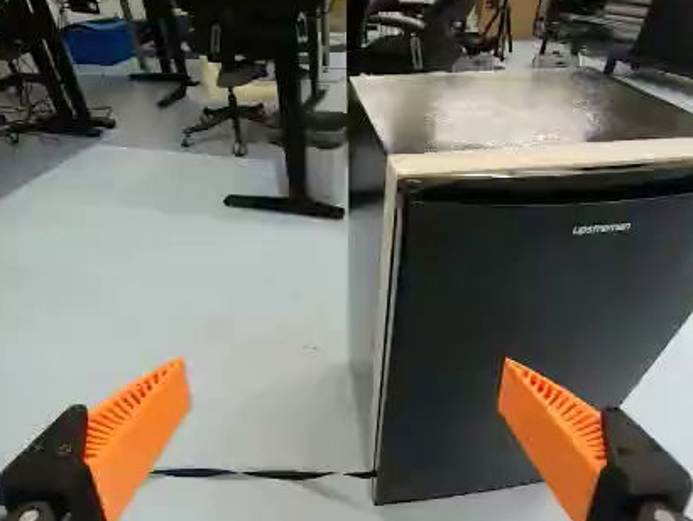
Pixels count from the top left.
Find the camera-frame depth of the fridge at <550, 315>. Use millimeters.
547
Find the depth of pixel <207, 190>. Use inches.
81.2
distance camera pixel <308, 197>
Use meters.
1.777
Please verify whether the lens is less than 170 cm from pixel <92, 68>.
no
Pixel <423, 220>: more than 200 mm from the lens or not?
yes
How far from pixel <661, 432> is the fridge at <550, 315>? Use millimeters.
798
